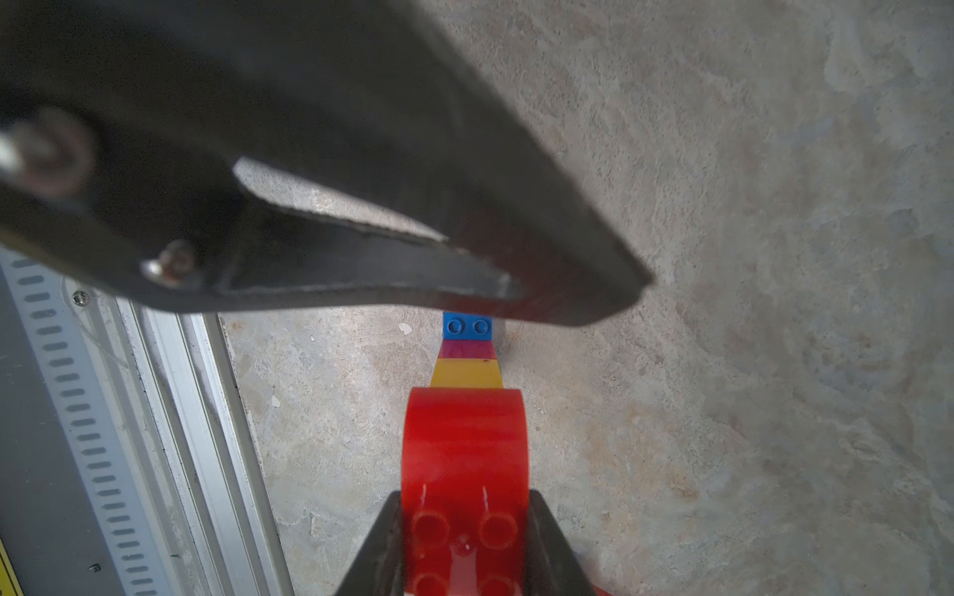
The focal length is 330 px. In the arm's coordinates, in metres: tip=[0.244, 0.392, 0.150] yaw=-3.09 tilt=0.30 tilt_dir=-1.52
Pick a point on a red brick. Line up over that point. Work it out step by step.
Red brick: at (465, 444)
Going straight down, the gripper lands at: (465, 505)
Offset right in the image: about 0.000 m
Offset up in the image: about 0.022 m
Image right, in the arm's axes = (cos(yaw), sin(yaw)) = (cos(-3.09), sin(-3.09)) = (-0.999, -0.052)
Image up, in the arm's axes = (-sin(yaw), cos(yaw)) = (0.052, -0.999)
Move = offset right * image right + offset up * image up = 0.000 * (-0.999, -0.052) + 0.022 * (0.052, -0.999) = (0.001, -0.022) m
Goal = tip + move = (0.244, 0.392) + (0.001, -0.022) = (0.245, 0.370) m
Length of the move = sqrt(0.001^2 + (-0.022)^2) = 0.022 m
Already lined up (within 0.02 m)? 0.022 >= 0.02, so no
